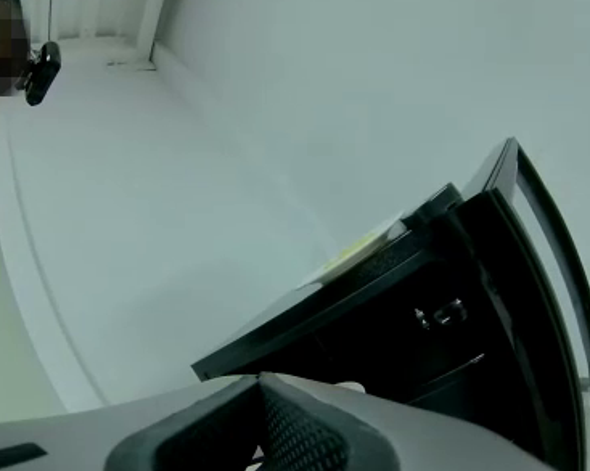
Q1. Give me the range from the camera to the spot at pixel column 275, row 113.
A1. ~94.6 cm

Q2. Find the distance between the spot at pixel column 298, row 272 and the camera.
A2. ~103.2 cm

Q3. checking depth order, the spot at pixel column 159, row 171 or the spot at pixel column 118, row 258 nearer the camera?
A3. The spot at pixel column 118, row 258

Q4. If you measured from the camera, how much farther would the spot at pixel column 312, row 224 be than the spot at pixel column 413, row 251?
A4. ~78.5 cm

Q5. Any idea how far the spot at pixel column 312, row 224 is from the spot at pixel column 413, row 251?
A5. ~78.9 cm

